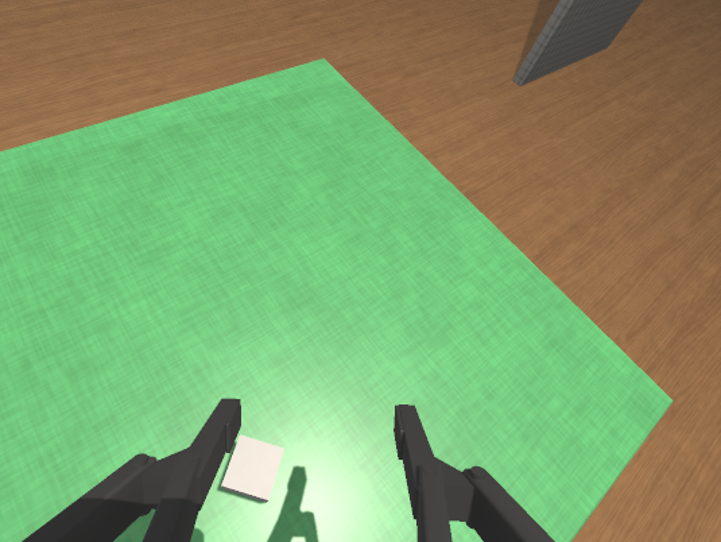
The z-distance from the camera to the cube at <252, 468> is 304 millimeters.
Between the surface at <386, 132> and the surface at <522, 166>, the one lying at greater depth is the surface at <522, 166>.
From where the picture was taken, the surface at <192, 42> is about 1663 millimeters away.
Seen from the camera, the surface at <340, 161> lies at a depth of 519 millimeters.
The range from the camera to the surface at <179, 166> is 461 millimeters.
